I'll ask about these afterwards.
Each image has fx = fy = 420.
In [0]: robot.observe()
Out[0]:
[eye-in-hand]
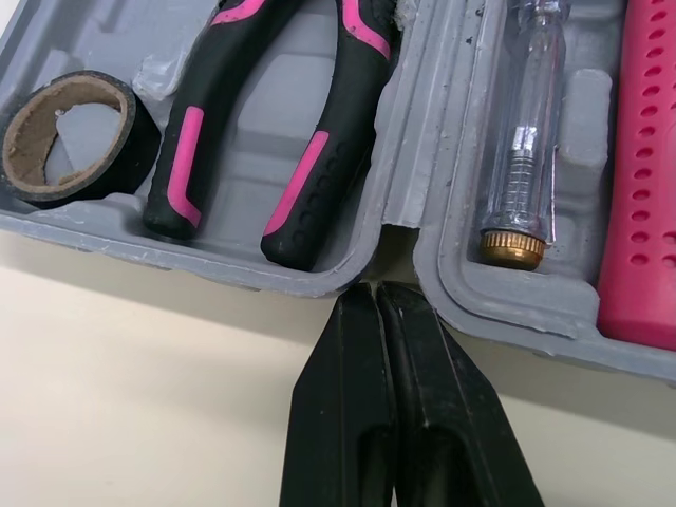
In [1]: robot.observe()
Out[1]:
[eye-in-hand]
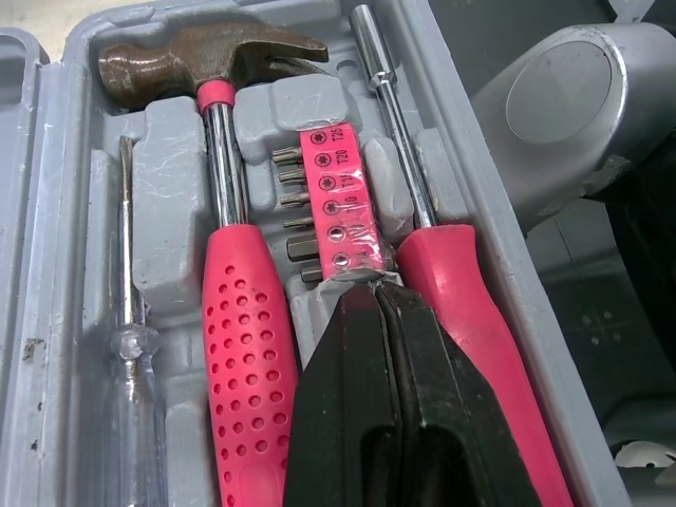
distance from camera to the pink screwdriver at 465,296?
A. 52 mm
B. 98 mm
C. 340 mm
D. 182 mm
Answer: B
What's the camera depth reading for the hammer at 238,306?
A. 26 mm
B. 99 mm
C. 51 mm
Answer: B
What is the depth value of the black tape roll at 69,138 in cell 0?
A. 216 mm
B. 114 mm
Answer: B
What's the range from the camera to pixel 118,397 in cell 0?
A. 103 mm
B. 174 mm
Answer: A
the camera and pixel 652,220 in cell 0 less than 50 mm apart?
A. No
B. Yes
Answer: A
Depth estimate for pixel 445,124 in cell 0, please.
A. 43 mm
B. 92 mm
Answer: B
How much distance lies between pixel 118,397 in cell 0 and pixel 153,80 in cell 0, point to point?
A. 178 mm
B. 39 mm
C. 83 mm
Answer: C
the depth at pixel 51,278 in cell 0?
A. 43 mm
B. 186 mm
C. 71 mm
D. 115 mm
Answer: D
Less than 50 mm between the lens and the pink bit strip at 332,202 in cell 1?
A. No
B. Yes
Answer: A
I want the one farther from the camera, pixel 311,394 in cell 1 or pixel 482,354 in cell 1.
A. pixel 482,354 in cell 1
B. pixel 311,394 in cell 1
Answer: A
